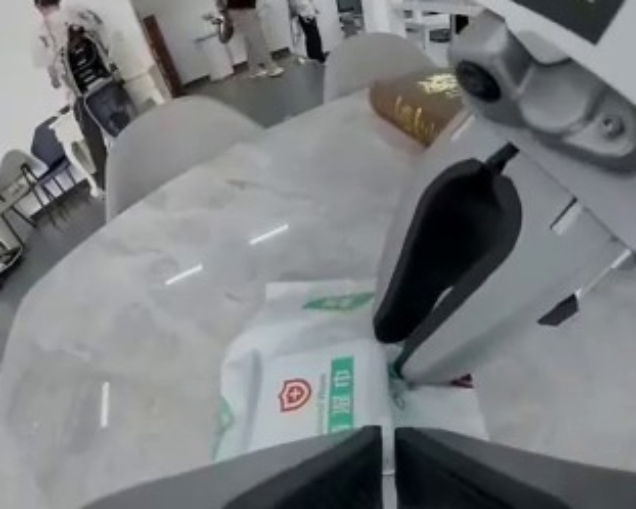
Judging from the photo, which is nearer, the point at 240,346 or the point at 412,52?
the point at 240,346

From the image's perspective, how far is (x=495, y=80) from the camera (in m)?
0.082

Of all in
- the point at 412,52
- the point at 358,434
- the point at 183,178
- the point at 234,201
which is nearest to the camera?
the point at 358,434

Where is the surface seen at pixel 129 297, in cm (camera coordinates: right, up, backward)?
(-18.7, -3.9, -29.3)

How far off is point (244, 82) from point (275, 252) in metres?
4.998

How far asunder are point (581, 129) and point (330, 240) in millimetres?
209

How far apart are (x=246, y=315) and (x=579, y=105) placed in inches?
8.93

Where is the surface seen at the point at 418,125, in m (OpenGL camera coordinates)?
(0.107, 0.146, -0.321)

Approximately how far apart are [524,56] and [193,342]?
25.5 cm

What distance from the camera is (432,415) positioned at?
0.363 feet

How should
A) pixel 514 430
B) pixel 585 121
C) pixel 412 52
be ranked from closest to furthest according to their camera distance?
1. pixel 585 121
2. pixel 514 430
3. pixel 412 52

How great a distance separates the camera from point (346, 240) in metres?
0.255

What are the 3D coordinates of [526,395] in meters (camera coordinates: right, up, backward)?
(0.109, -0.076, -0.130)

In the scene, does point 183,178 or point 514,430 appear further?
point 183,178

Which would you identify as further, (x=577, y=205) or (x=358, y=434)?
(x=358, y=434)

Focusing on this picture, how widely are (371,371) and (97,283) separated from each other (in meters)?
0.345

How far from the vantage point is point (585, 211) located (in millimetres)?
66

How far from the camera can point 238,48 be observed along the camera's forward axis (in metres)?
4.855

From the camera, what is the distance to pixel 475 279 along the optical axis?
97 millimetres

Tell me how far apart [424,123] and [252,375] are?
29.5 centimetres

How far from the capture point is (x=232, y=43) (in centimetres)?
477.4

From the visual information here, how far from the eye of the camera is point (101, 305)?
0.986 ft

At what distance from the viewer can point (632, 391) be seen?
10.5 centimetres
